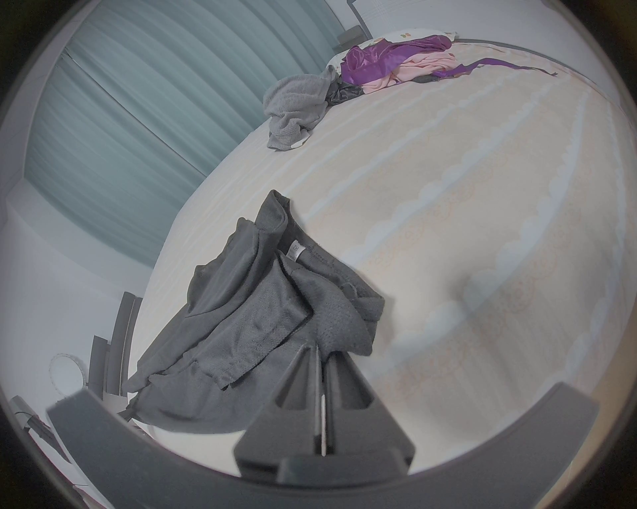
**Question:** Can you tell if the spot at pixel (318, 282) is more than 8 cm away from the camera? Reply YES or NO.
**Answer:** YES

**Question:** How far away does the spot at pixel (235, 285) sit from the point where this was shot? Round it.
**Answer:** approx. 16 cm

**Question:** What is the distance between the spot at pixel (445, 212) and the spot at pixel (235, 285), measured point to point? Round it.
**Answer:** approx. 19 cm

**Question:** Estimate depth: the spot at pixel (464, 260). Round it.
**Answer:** approx. 9 cm

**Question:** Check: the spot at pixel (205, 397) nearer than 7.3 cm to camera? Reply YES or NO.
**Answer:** NO

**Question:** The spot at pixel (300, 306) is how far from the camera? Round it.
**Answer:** approx. 12 cm

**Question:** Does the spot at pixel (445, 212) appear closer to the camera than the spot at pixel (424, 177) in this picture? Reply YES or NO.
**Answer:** YES

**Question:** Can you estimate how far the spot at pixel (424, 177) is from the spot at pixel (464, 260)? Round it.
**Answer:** approx. 8 cm

